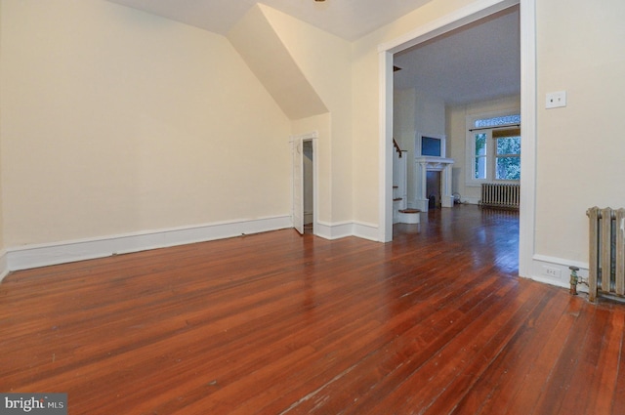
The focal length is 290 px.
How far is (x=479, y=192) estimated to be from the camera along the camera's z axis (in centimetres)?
877

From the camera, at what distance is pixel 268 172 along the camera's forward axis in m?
4.86

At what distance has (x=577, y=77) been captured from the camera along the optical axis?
229cm

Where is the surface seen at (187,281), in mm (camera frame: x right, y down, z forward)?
(-1160, 691, 2688)

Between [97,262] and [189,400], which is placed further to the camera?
[97,262]

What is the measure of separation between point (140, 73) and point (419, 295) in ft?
13.3

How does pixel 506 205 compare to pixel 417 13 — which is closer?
pixel 417 13

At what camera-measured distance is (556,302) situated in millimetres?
2146

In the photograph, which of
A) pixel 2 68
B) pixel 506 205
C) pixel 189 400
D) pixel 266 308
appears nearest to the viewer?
pixel 189 400

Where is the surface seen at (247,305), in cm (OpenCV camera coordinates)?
(-49, 74, 219)

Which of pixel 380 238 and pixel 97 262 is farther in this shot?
pixel 380 238

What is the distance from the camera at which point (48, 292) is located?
2.46 metres

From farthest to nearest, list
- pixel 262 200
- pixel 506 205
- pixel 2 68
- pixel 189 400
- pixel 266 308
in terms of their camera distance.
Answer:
pixel 506 205 → pixel 262 200 → pixel 2 68 → pixel 266 308 → pixel 189 400

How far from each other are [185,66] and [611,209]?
4.74 meters

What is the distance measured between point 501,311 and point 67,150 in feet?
14.5

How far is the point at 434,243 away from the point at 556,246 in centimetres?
160

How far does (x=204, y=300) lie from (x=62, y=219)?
223 cm

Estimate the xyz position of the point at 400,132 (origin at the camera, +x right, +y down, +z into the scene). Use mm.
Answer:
(2312, -1967, 7547)

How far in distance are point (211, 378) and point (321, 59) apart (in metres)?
4.02

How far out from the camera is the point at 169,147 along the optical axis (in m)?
3.89

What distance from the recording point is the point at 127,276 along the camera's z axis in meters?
2.82

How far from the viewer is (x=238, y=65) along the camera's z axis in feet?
14.5

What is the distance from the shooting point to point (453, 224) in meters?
5.50
